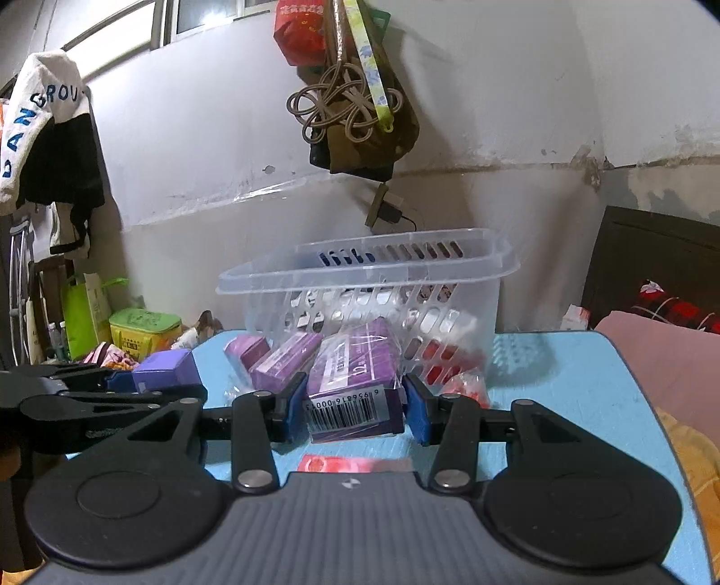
Is distance camera to the spot at 148,57 smaller than 78 inches? Answer yes or no.
Answer: Yes
For this image, is the spot at 258,438 less than 6 inches away from the camera? Answer yes or no.
Answer: Yes
Between the spot at 267,50 and the spot at 148,57, what's the distance? Report lengths in inches.
Answer: 19.6
I want to know how far the spot at 335,179 is from the camera. Report lengths in inches.
Answer: 38.6
How far off is the spot at 161,74 from whoever took this picture? Report lengths in inches.
Answer: 33.7
What's the depth of the spot at 267,50 in this frame? Report lengths in inches.
Answer: 33.5
Give me the depth of the spot at 244,50. Report lengths in inches.
Answer: 33.4
